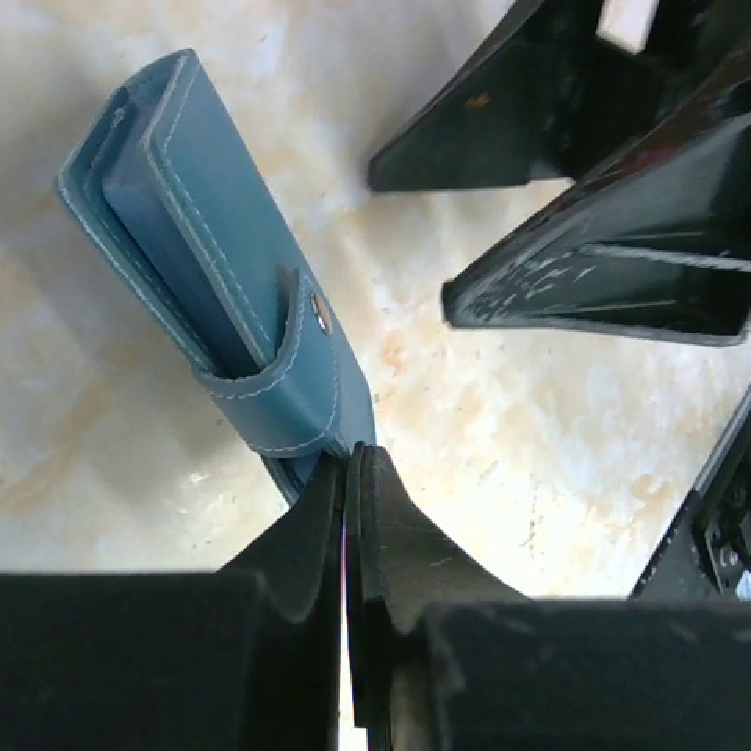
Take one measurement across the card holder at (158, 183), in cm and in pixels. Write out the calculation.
Real size ≈ 8.0 cm
Edges: (111, 97), (319, 456)
Size in the image = √((319 - 111)² + (456 - 97)²) = 415 px
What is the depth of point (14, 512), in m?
0.16
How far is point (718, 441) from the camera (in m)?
0.46
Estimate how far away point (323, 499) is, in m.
0.11
